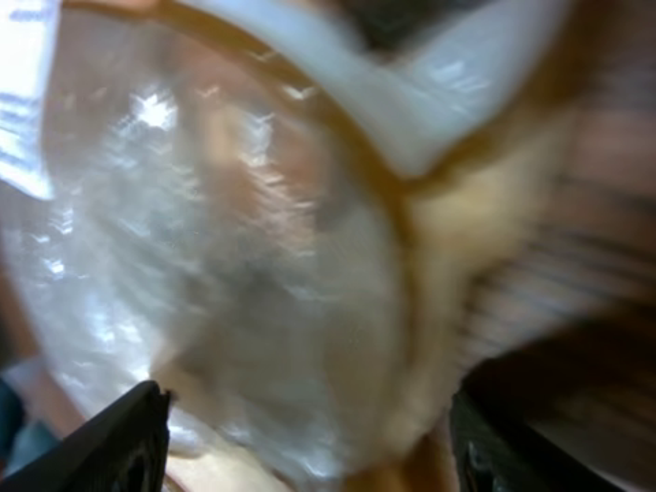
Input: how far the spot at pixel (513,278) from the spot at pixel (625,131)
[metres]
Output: Estimated: 0.028 m.
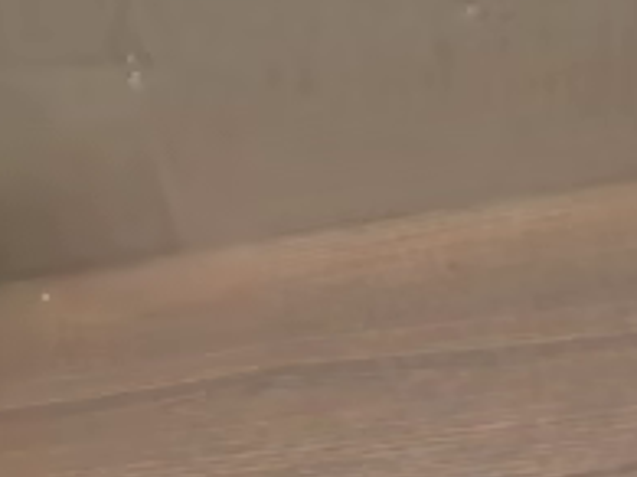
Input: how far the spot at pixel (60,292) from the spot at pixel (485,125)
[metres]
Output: Estimated: 0.271 m.
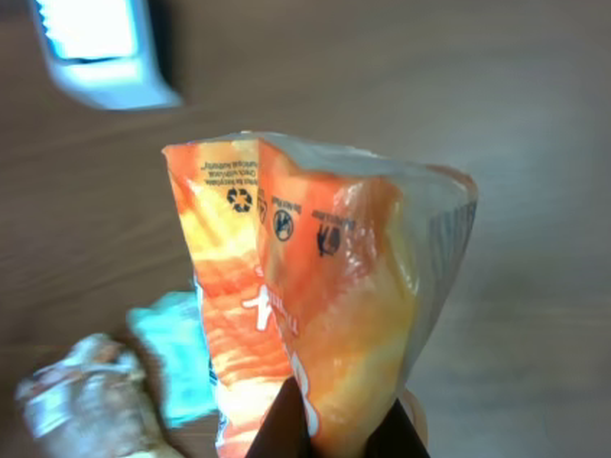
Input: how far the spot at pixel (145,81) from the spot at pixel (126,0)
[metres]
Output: Estimated: 0.067 m.
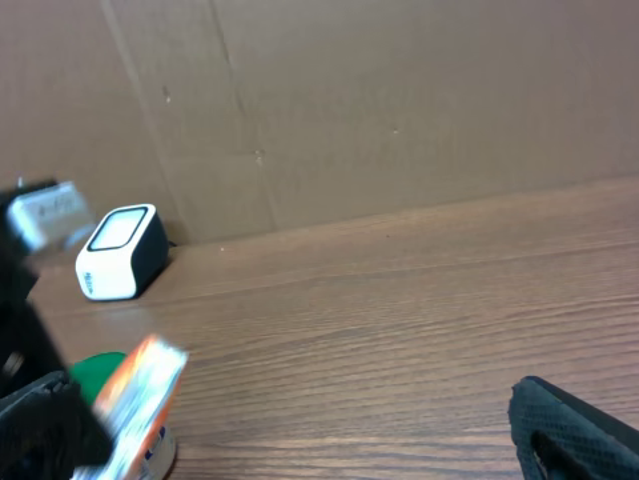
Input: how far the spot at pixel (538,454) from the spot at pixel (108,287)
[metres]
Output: Estimated: 0.566 m.
